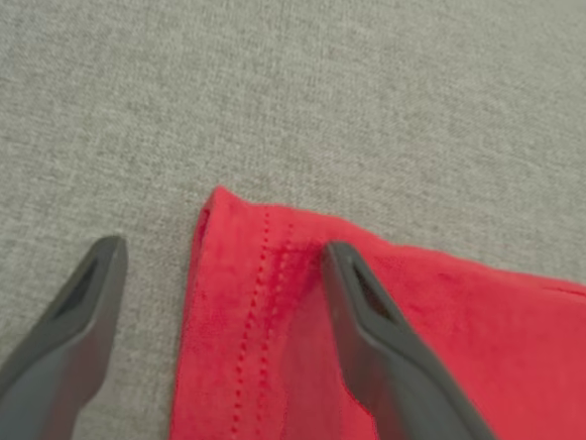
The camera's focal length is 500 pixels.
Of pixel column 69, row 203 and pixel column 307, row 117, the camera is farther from pixel column 307, row 117.
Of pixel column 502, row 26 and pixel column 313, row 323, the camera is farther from pixel column 502, row 26.
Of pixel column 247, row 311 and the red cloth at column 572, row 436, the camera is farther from the red cloth at column 572, row 436.
